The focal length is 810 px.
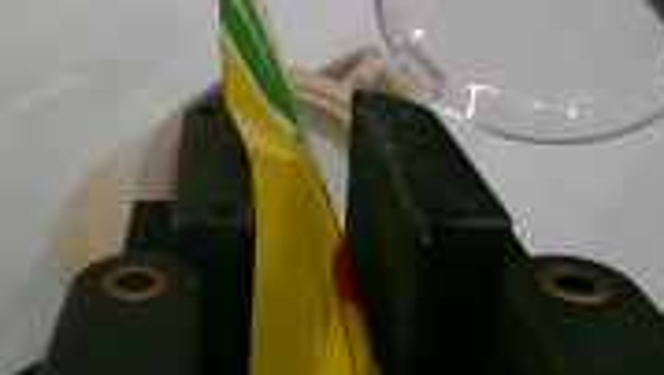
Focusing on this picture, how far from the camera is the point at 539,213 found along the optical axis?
398mm

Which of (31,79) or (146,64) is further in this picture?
(146,64)

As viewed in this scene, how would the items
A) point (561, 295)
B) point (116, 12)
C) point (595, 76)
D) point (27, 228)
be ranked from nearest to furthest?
1. point (561, 295)
2. point (595, 76)
3. point (27, 228)
4. point (116, 12)

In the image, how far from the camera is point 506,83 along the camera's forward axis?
22.1cm

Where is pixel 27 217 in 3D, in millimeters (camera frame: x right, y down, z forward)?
(-103, 10, 262)

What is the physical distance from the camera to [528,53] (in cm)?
21.6

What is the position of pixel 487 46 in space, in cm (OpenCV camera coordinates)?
(4.0, -3.7, 21.7)

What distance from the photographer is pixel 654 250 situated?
437 mm

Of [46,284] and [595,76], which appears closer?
[595,76]

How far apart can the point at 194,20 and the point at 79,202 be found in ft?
0.290

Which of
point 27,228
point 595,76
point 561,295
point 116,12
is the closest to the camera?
point 561,295

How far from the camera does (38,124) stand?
269mm

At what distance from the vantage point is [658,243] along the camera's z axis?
1.446ft

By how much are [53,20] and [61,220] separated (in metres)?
0.073

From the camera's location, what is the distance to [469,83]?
0.223 meters

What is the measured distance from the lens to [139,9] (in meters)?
0.299

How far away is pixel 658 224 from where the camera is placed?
0.444 metres

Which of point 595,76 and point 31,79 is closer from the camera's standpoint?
point 595,76

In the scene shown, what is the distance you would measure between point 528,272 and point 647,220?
38.7 cm

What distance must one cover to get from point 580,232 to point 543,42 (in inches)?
8.50

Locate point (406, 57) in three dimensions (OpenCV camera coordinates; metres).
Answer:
(0.019, -0.035, 0.220)

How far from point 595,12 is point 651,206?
26.4cm

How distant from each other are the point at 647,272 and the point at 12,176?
31.8 cm
